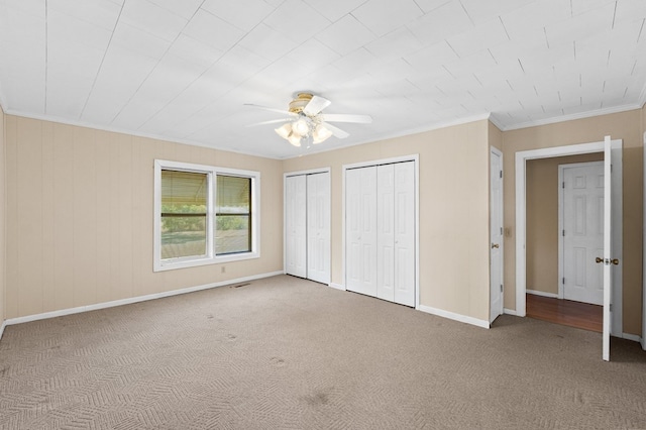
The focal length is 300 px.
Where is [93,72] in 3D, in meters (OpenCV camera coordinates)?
(-1.94, -1.21, 2.51)

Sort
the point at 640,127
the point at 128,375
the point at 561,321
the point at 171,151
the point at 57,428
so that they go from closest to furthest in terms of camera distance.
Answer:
the point at 57,428, the point at 128,375, the point at 640,127, the point at 561,321, the point at 171,151

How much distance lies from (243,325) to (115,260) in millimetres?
2238

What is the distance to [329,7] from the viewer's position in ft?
5.56

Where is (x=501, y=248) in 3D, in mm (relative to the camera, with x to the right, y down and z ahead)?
(2411, 458, 4020)

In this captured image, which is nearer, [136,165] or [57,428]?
[57,428]

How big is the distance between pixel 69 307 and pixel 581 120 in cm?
682

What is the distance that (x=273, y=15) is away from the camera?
5.78 feet

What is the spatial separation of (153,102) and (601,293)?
257 inches

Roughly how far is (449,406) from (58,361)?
337cm

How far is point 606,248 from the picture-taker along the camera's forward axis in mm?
2820

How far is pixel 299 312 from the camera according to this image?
13.4 ft

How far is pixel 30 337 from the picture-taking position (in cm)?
320

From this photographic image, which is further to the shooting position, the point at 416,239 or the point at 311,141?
the point at 311,141

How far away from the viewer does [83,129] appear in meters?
4.00

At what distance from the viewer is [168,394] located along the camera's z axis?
2.26 meters

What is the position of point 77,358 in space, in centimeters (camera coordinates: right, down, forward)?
(-229, 134, 276)

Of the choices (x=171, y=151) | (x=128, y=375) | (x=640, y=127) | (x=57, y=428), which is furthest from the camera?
(x=171, y=151)

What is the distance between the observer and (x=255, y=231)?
596cm

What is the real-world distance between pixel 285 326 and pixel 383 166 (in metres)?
2.75

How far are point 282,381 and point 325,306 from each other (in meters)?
1.94

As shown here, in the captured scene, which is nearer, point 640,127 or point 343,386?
point 343,386

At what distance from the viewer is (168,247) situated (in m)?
4.95
